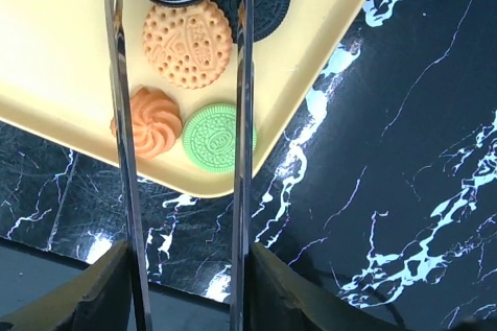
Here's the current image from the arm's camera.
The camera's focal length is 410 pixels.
Is the horizontal gap from the orange swirl to the left edge bigger than half the image width?
=> no
Sliding a ruler held flat across the picture from its top edge downward, which of the orange swirl or the orange cookie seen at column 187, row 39 does the ruler reach first?
=> the orange cookie
